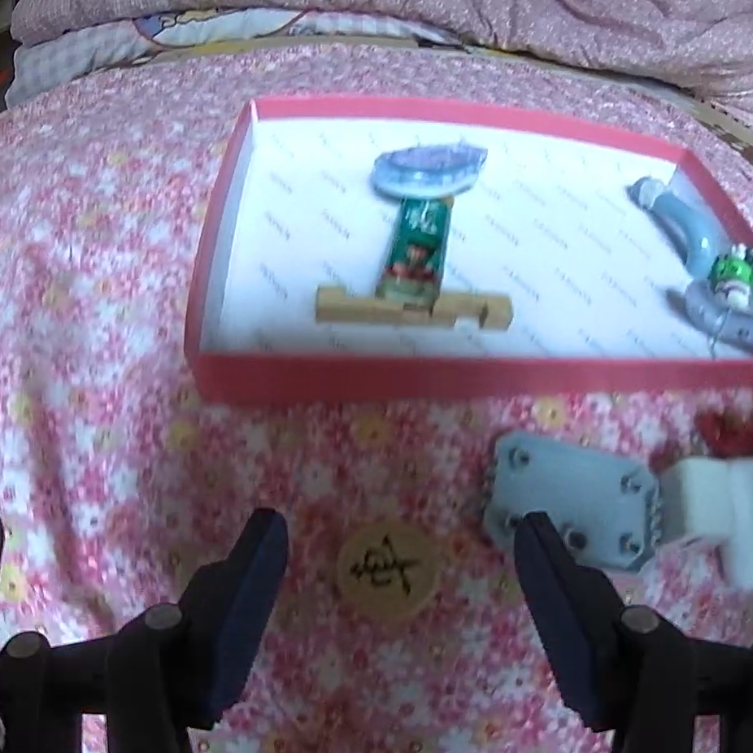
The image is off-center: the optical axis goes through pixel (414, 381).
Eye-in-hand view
Locate the wooden strip in 3D relative to the camera. Output x, y, z in cm, where the axes are x forward, y right, z up.
(18.5, 0.7, 3.1)

What translation vector, in cm, points from the camera to the round wooden token? Axes: x forward, y right, z up.
(13.8, -0.2, -5.2)

Determine the vector, in cm, from the camera's origin to the green tube, with components along x forward, y right, z up.
(18.6, 0.8, 5.4)

